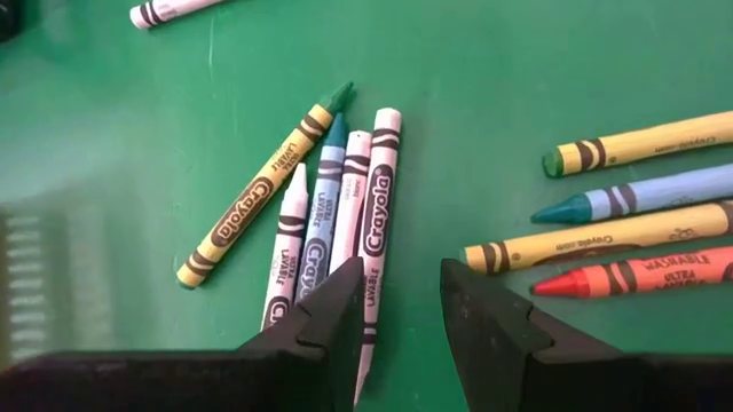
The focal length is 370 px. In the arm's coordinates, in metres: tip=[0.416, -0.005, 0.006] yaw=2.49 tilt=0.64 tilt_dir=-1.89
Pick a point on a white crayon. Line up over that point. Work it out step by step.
White crayon: pixel (376, 218)
Where the gripper would land: (408, 276)
Gap right in the image ≈ -0.008 m
Gap up in the image ≈ 0.018 m
Image right, in the arm's axes = (cos(yaw), sin(yaw)) = (cos(2.49), sin(2.49)) = (-0.795, 0.606)
Image up, in the arm's axes = (-sin(yaw), cos(yaw)) = (-0.606, -0.795)
Move = gap right * image right + gap up * image up = -0.008 * (-0.795, 0.606) + 0.018 * (-0.606, -0.795) = (-0.005, -0.019) m
Goal = tip + move = (0.416, -0.005) + (-0.005, -0.019) = (0.411, -0.024) m
Length of the move = sqrt((-0.005)^2 + (-0.019)^2) = 0.01965 m
Lined up before moving (within 0.02 m)? 0.01965 < 0.02, so yes
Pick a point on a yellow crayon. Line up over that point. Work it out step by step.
Yellow crayon: pixel (596, 238)
Where the gripper would land: (408, 276)
Gap right in the image ≈ 0.053 m
Gap up in the image ≈ 0.008 m
Image right, in the arm's axes = (cos(yaw), sin(yaw)) = (cos(2.49), sin(2.49)) = (-0.795, 0.606)
Image up, in the arm's axes = (-sin(yaw), cos(yaw)) = (-0.606, -0.795)
Move = gap right * image right + gap up * image up = 0.053 * (-0.795, 0.606) + 0.008 * (-0.606, -0.795) = (-0.047, 0.026) m
Goal = tip + move = (0.416, -0.005) + (-0.047, 0.026) = (0.369, 0.021) m
Length of the move = sqrt((-0.047)^2 + 0.026^2) = 0.054 m
Lined up before moving (within 0.02 m)? 0.054 >= 0.02, so no
